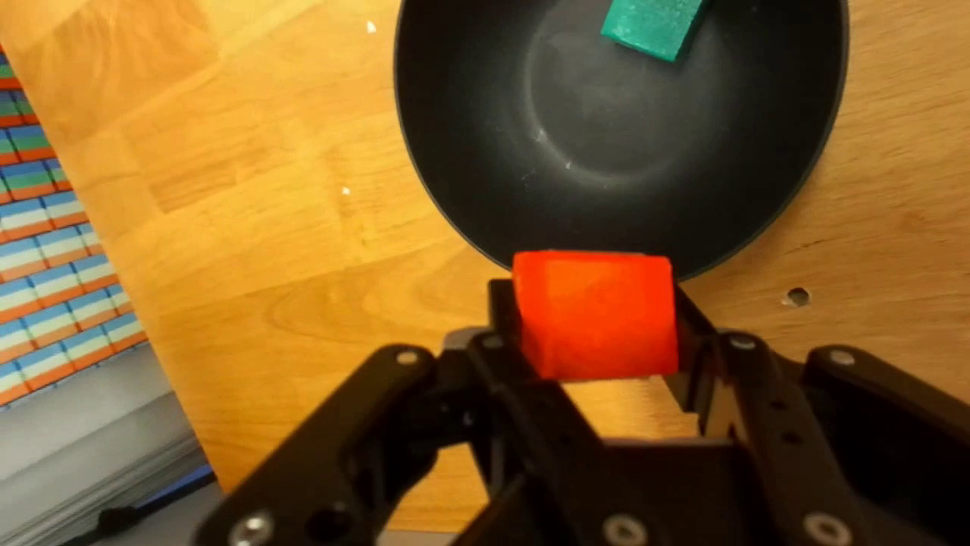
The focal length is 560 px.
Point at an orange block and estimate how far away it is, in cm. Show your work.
Position in the image: (594, 296)
Edge pixels: (521, 317), (674, 309)
Size in the image = sqrt((674 - 521)**2 + (317 - 309)**2) = 153 px
True size ~ 3.9 cm
Depth = focal length * true size / size in the image = 560 * 3.9 / 153 = 14.3 cm
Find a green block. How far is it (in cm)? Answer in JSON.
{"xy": [648, 23], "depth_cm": 23.0}
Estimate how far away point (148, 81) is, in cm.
41.2
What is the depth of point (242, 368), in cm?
48.0
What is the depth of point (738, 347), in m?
0.120
